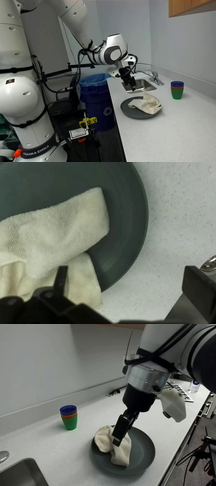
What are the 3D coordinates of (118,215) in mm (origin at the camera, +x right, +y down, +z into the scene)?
(14, -36, 290)

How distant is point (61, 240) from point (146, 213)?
0.110 m

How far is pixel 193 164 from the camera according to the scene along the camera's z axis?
280mm

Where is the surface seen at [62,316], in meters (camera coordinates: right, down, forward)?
(-0.020, 0.032, 0.091)

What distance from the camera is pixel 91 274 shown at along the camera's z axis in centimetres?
29.1

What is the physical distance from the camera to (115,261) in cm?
32.0

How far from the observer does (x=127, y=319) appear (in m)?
0.442

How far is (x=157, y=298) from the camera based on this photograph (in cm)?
41.1

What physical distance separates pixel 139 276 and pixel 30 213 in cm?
21.6

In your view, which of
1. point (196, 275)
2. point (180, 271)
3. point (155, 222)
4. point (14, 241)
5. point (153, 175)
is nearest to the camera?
point (196, 275)

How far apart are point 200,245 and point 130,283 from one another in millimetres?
129

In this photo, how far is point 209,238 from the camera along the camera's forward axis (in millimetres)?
354

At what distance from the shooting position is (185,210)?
31.5 cm

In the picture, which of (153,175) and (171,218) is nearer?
(153,175)

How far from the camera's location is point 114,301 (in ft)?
1.289

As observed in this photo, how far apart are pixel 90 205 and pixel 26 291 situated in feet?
0.454

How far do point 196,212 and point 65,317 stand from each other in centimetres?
28.1

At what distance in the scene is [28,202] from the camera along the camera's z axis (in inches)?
10.00

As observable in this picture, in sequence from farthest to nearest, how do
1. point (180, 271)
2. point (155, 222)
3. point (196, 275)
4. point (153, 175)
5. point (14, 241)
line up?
point (180, 271)
point (155, 222)
point (153, 175)
point (14, 241)
point (196, 275)

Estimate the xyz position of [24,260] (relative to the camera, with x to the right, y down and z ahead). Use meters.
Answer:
(-0.102, 0.021, 0.252)

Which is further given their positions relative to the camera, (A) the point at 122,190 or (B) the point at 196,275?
(A) the point at 122,190

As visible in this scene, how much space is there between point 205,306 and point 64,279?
89 millimetres

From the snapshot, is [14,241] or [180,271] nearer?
[14,241]
